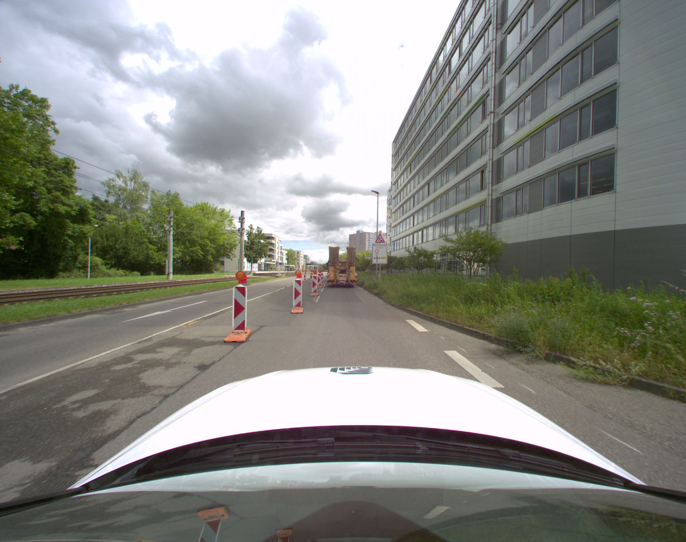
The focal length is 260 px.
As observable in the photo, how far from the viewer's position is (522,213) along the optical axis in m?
19.0

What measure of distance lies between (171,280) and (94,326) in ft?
86.0

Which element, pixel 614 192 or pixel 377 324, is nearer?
pixel 377 324

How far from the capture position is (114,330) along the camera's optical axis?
6493 mm

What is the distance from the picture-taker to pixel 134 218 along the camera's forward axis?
142ft

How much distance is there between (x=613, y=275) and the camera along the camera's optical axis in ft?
43.6

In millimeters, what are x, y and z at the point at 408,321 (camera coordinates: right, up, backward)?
(1800, -1514, -7601)

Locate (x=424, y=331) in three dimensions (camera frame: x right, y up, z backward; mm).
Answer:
(1930, -1523, -6423)

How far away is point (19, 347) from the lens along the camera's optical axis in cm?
504

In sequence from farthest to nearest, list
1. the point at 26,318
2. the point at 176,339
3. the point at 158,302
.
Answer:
the point at 158,302 > the point at 26,318 > the point at 176,339

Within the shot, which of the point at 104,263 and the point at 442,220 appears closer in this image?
the point at 442,220

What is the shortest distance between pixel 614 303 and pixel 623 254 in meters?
12.3

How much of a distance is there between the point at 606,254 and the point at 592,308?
491 inches

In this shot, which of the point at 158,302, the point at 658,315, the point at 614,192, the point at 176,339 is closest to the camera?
the point at 658,315

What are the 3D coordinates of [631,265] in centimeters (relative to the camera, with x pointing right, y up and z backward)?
(1400, 19, -1267)

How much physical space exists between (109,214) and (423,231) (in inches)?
2179

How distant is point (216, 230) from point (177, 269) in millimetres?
11377

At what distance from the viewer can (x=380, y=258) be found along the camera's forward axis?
20778 millimetres

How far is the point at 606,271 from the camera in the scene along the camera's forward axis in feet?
44.4

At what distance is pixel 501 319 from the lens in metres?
4.81

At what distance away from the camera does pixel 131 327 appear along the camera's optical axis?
6.83m

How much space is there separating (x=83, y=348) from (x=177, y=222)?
175ft

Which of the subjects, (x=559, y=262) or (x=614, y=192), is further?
(x=559, y=262)
